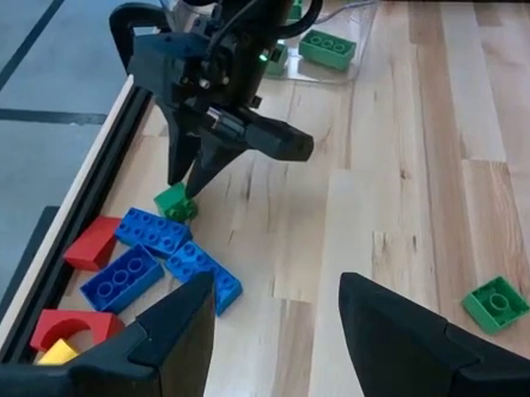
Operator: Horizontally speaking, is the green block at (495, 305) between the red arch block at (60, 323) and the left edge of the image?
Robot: No
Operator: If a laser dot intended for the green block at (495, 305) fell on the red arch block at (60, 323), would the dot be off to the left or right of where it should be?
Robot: Left
